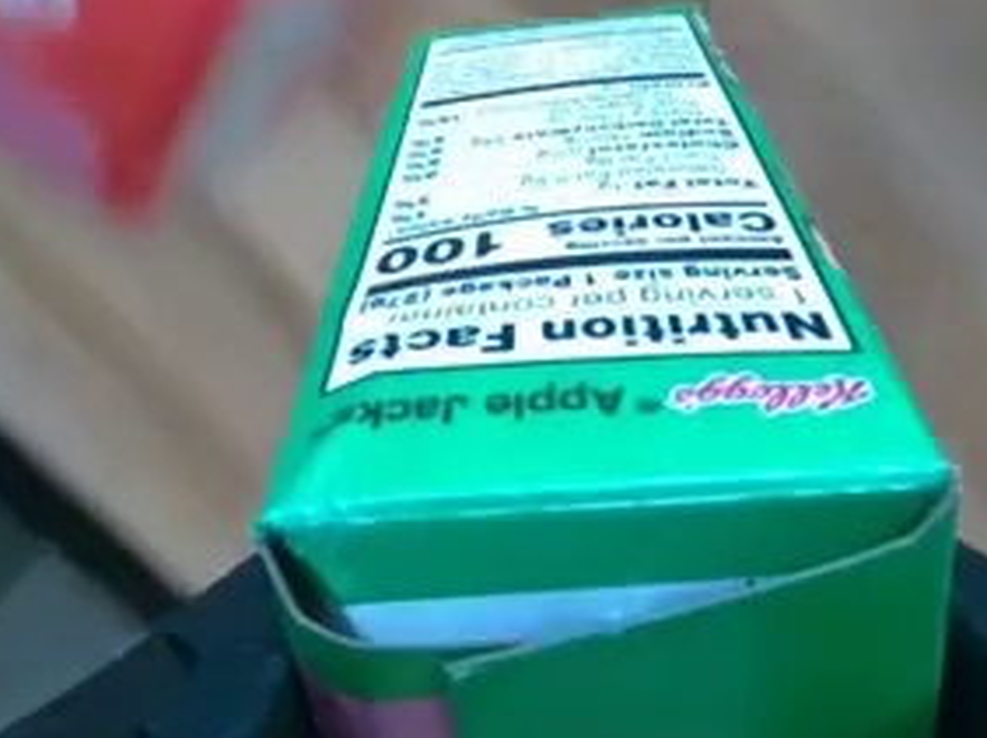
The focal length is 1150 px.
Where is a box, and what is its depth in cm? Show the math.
Location: (607, 519)
Opposite edges: (274, 489), (953, 489)
Size in the image = 953 - 274 = 679 px
Real size ≈ 4.0 cm
Depth = focal length × real size / size in the image = 1150 × 4.0 / 679 = 6.8 cm
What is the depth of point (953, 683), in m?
0.077
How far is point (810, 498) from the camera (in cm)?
6.5
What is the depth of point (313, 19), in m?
0.278
